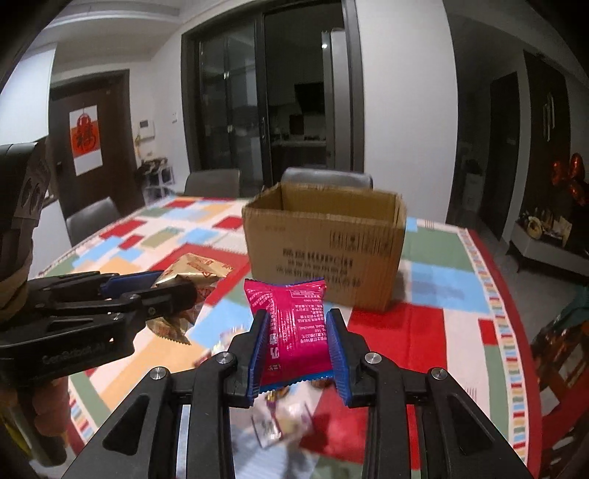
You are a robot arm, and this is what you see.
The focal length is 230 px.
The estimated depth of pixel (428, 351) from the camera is 260 millimeters.
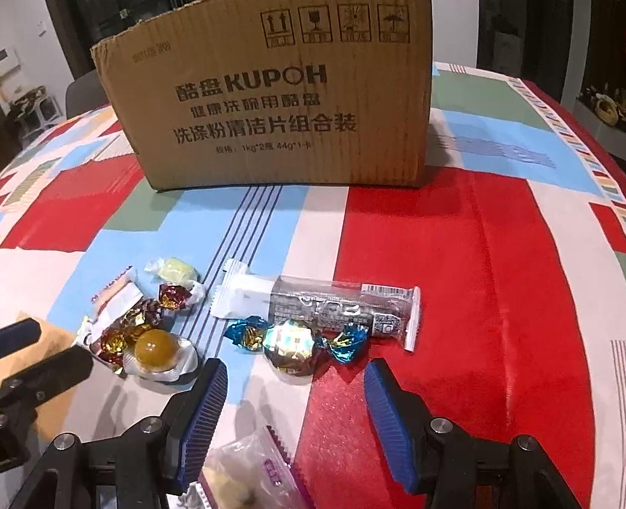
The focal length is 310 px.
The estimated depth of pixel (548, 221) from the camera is 191 millimeters.
